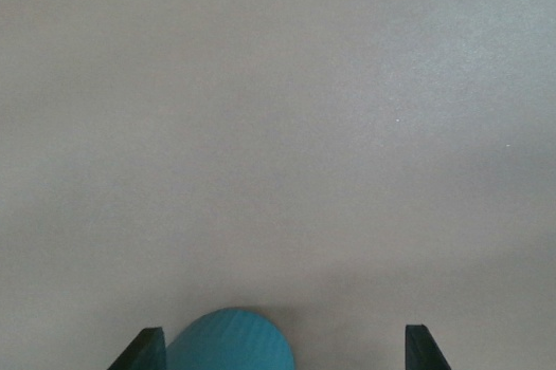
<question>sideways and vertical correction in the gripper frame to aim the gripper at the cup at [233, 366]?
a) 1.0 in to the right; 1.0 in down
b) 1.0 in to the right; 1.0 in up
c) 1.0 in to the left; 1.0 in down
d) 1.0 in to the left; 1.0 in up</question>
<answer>c</answer>
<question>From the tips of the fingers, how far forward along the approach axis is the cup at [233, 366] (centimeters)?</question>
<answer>2.0 cm.</answer>
